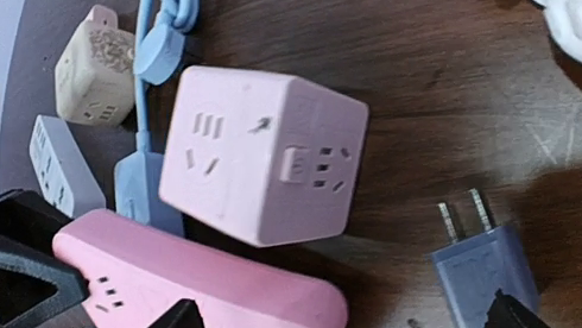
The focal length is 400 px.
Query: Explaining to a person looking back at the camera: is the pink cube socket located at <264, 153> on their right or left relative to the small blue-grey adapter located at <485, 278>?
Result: right
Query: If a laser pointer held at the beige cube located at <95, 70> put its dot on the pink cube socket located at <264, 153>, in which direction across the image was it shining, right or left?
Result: right
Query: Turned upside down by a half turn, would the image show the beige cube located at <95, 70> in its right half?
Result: yes
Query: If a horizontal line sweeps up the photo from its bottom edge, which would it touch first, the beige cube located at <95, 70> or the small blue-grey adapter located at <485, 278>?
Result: the small blue-grey adapter
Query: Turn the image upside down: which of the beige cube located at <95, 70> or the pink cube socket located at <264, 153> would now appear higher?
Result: the pink cube socket
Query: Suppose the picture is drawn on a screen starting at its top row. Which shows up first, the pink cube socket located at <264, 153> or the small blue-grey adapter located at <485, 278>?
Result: the pink cube socket
